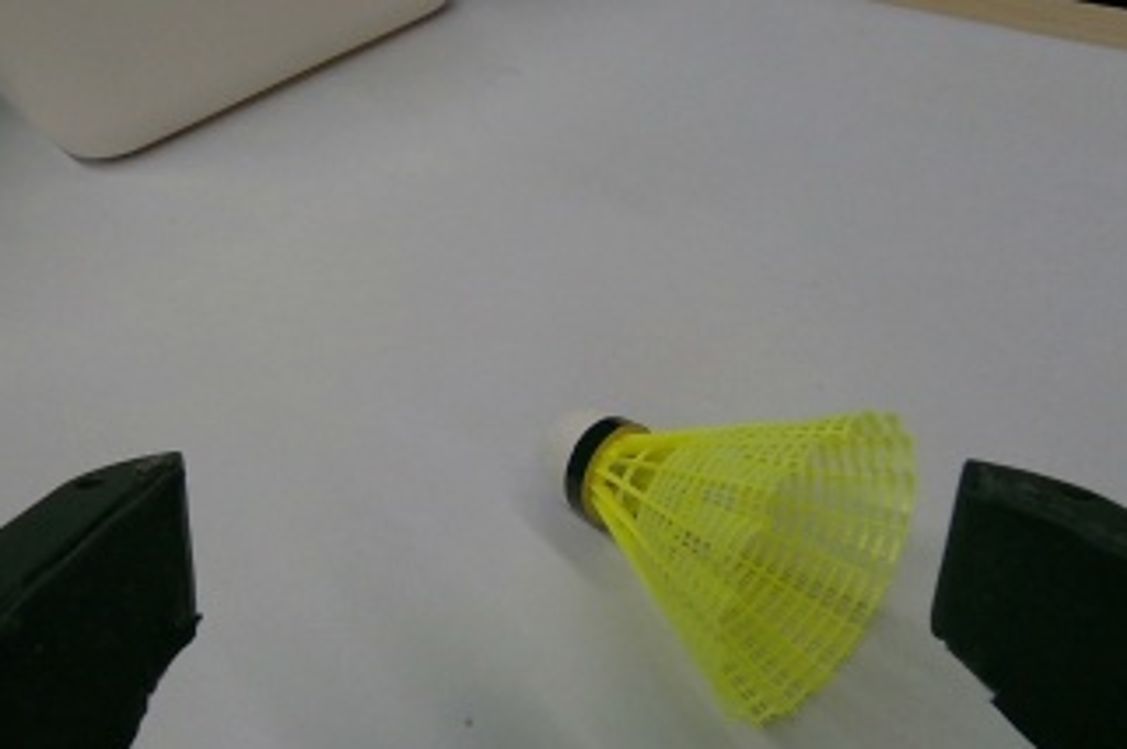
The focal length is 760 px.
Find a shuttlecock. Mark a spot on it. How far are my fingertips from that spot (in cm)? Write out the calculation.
Where the fingertips would meet: pixel (545, 464), depth: about 11.2 cm
Shuttlecock: pixel (743, 526), depth: about 13.0 cm
Forward = object depth - fingertip depth = 13.0 - 11.2 = 1.8 cm
Right of the fingertips: about 3.5 cm
Down from the fingertips: about 1.2 cm
Straight-line distance = sqrt(forward^2 + right^2 + down^2) = sqrt(1.8^2 + 3.5^2 + 1.2^2) = 4.1 cm
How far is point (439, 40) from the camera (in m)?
0.408
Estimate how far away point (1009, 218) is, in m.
0.244
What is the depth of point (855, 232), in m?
0.251
